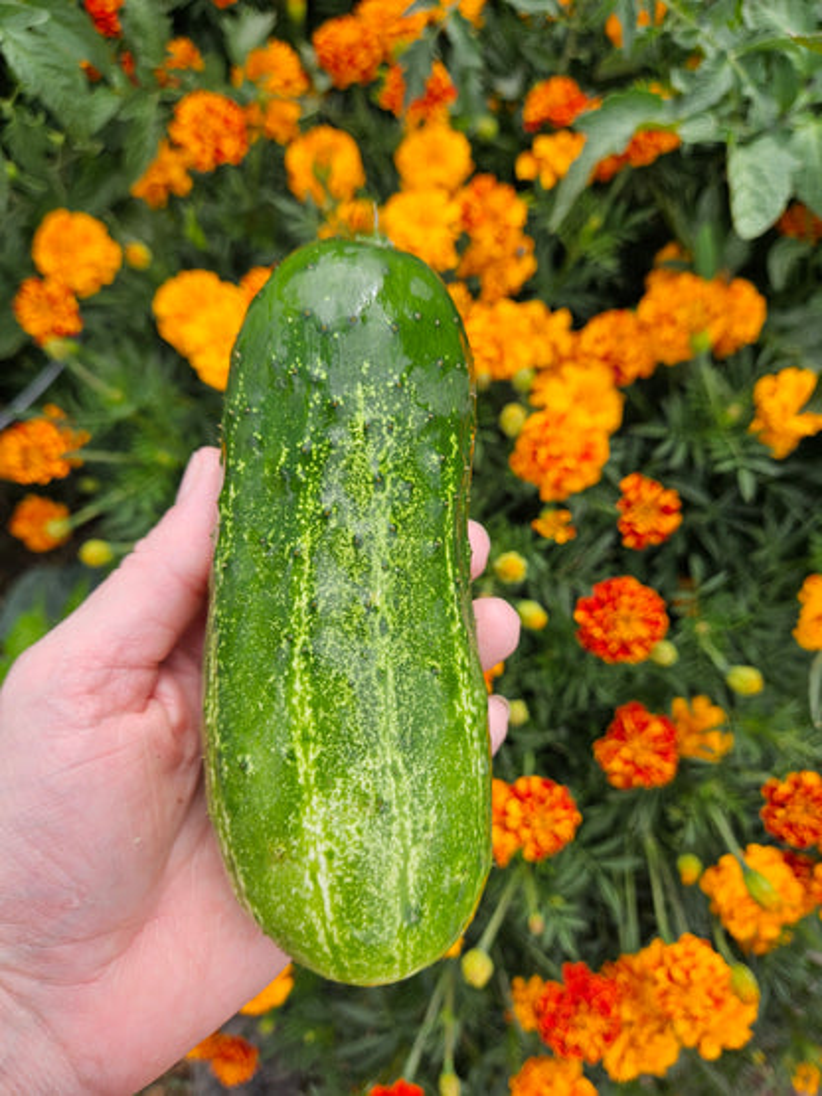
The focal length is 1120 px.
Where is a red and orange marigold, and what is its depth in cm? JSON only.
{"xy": [621, 619], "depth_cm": 46.3}
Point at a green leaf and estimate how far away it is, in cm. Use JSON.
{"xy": [605, 141], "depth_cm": 46.9}
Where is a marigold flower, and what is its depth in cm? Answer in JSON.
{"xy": [202, 320], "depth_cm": 50.2}
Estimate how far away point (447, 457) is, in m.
0.441
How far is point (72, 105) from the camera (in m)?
0.500
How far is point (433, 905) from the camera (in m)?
0.422
